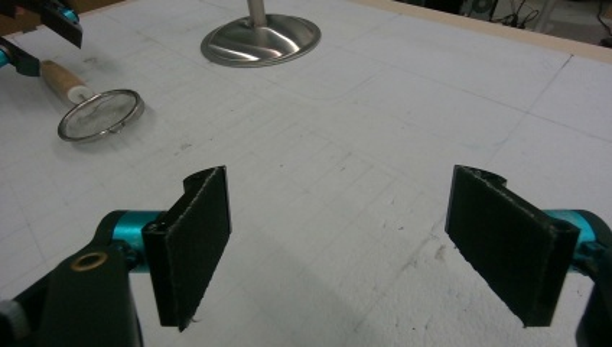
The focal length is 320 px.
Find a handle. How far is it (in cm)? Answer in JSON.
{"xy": [67, 84], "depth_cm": 29.4}
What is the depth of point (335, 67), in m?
0.328
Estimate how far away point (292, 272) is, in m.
0.170
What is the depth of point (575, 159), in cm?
21.5
